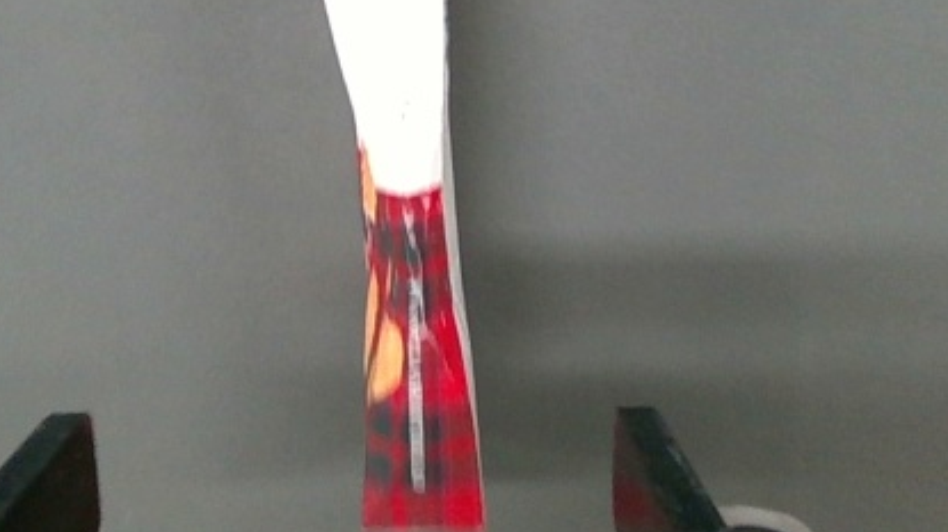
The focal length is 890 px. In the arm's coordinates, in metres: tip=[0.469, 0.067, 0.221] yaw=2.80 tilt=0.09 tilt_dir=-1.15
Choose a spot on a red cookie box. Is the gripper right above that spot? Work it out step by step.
Red cookie box: at (398, 234)
Spot straight below the gripper: (396, 261)
Error right in the image ≈ 0.001 m
Error up in the image ≈ 0.010 m
Image right, in the arm's axes = (cos(yaw), sin(yaw)) = (cos(2.80), sin(2.80)) = (-0.942, 0.335)
Image up, in the arm's axes = (-sin(yaw), cos(yaw)) = (-0.335, -0.942)
Move = error right · image right + error up · image up = 0.001 · (-0.942, 0.335) + 0.010 · (-0.335, -0.942) = (-0.004, -0.009) m
New position = tip + move = (0.469, 0.067) + (-0.004, -0.009) = (0.465, 0.058) m
Length of the move = √((-0.004)² + (-0.009)²) = 0.010 m
Lined up (within 0.02 m)? 0.010 < 0.02, so yes
